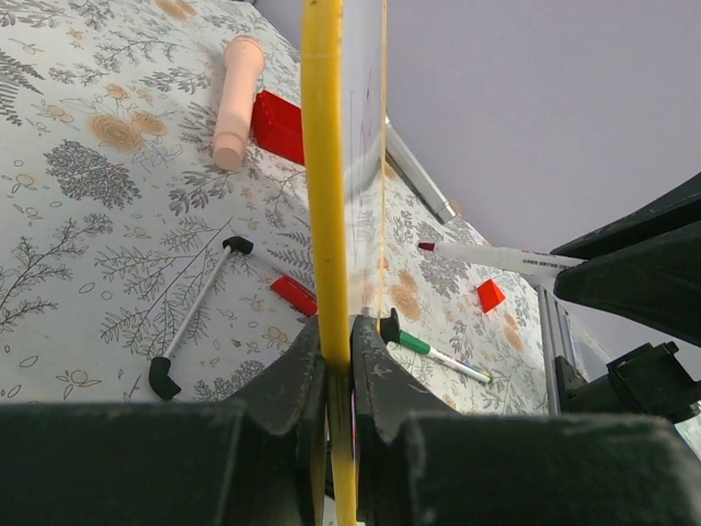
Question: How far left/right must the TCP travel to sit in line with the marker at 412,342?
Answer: right 66 mm

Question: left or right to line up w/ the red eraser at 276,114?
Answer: left

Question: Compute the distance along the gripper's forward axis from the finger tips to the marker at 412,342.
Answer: 154 mm

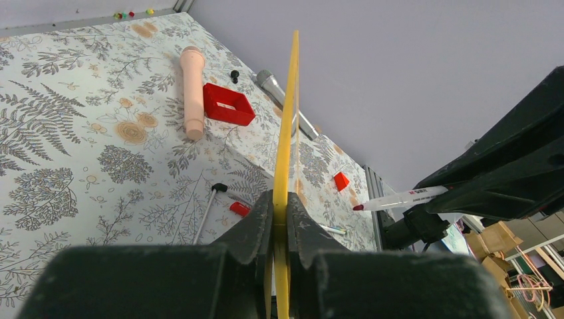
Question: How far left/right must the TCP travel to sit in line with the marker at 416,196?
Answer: right 93 mm

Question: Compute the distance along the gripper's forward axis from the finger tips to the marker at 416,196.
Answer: 26 mm

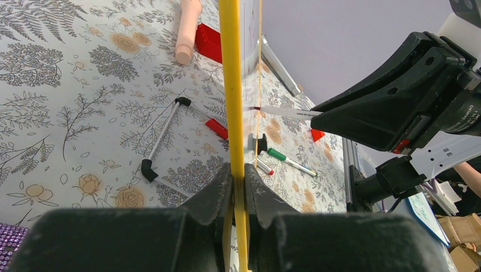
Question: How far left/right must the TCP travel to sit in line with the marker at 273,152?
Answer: right 60 mm

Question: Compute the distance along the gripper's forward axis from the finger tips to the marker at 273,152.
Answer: 191 mm

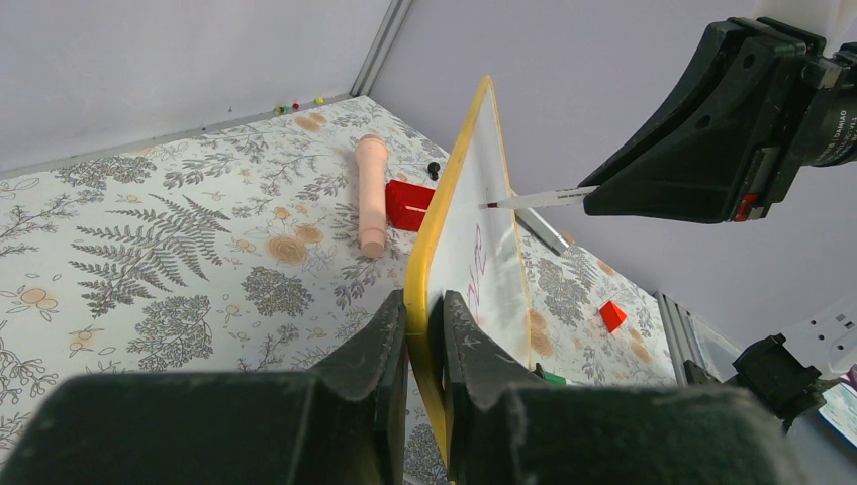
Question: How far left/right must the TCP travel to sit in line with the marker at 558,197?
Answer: right 84 mm

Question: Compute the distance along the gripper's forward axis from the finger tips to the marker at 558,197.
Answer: 122 mm

